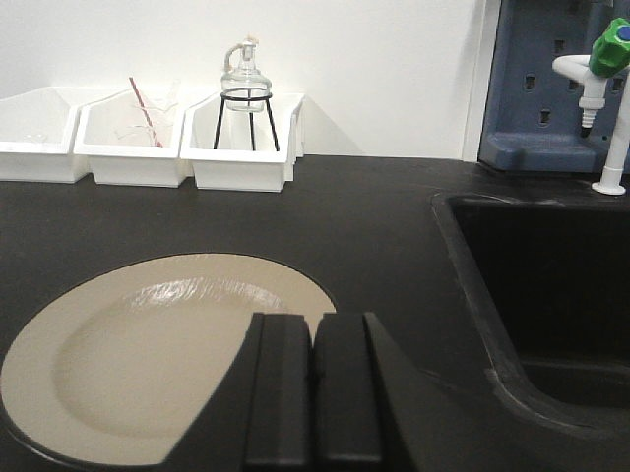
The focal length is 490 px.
What margin of depth does the spot at (273, 296) have over the spot at (374, 326)? Report lengths in centimetres.
Estimated 28.3 cm.
Which is the far one, the spot at (427, 354) or the spot at (71, 38)?
the spot at (71, 38)
Give me the depth of the spot at (124, 366). Report lengths in centimetres.
That's 33.9 cm.
Is the spot at (425, 427) nearer the camera than the spot at (81, 255), or is it the reverse?
The closer one is the spot at (425, 427).
